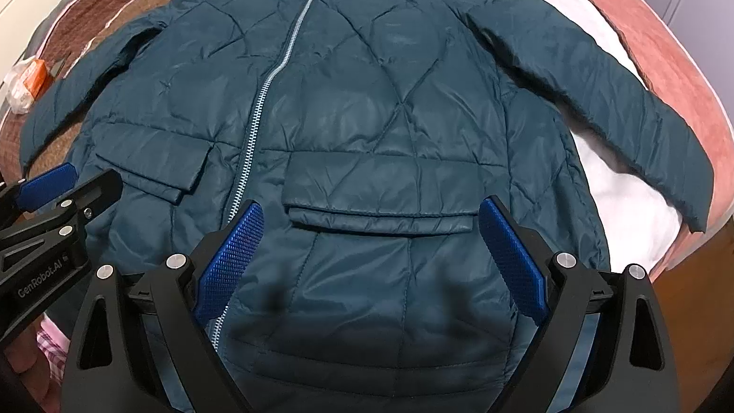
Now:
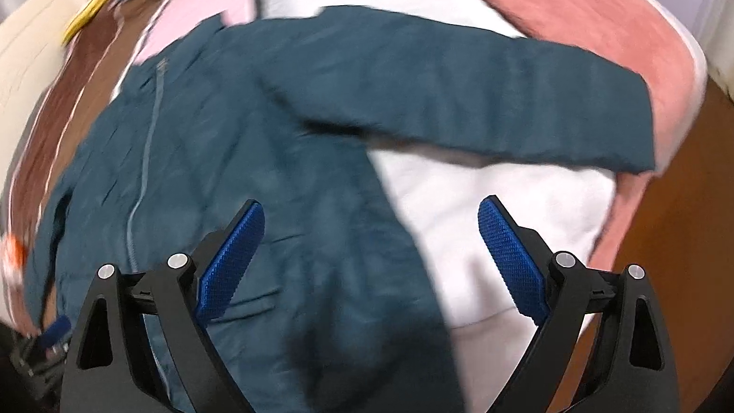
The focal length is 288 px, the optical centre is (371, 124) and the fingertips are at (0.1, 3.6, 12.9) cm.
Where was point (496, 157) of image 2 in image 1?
[633, 168]
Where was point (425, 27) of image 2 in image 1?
[597, 50]
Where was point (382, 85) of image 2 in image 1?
[577, 75]
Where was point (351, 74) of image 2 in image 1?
[557, 54]
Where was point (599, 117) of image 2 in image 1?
[688, 177]
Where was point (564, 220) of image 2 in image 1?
[655, 237]
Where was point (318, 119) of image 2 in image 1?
[530, 75]
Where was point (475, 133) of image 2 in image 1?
[628, 145]
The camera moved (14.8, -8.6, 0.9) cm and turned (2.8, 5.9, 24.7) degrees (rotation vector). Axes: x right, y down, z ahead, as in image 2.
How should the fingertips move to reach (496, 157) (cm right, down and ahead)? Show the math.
Same point in image 1: (633, 168)
Lens distortion: too large to triangulate
Depth: about 23.3 cm
Right of the camera: about 10.9 cm
Down from the camera: about 2.8 cm
From the fingertips = (right, down, depth) - fingertips = (10.9, 2.8, 23.3) - (0.1, 3.6, 12.9) = (10.8, -0.8, 10.4) cm
Would closing now pinch that exact spot? no
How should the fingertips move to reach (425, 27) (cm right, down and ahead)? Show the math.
Same point in image 1: (597, 50)
Lens distortion: too large to triangulate
Depth: about 31.4 cm
Right of the camera: about 6.2 cm
Down from the camera: about -11.2 cm
From the fingertips = (right, down, depth) - fingertips = (6.2, -11.2, 31.4) - (0.1, 3.6, 12.9) = (6.1, -14.8, 18.5) cm
Would closing now pinch that exact spot? no
